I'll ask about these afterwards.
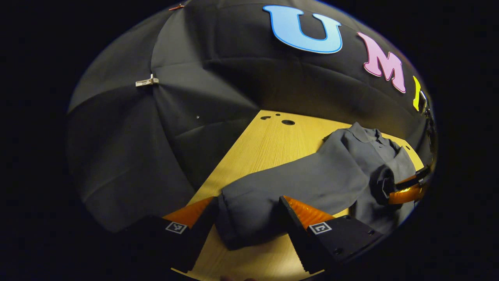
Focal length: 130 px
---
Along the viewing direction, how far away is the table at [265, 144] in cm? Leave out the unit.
31.9

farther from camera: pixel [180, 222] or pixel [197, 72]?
pixel [197, 72]

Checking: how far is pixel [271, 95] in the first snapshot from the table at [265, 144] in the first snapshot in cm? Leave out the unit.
31.7

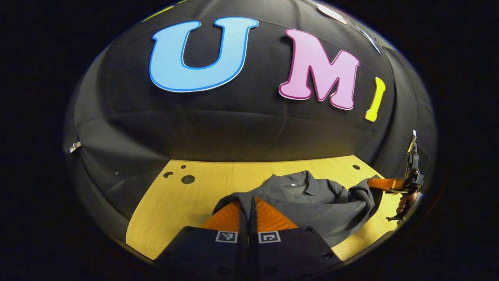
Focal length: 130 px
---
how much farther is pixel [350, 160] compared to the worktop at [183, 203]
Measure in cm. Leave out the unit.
26.3

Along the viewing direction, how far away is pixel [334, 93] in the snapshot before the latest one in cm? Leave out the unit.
40.3

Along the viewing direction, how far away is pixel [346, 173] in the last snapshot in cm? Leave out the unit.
45.6

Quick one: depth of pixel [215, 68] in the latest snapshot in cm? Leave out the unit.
25.2

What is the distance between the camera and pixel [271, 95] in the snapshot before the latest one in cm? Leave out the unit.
51.5

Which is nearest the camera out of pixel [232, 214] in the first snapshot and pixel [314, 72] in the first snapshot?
pixel [232, 214] in the first snapshot

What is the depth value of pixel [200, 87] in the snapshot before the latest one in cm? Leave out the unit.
45.3

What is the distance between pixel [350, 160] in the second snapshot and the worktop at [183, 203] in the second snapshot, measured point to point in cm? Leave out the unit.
84.7

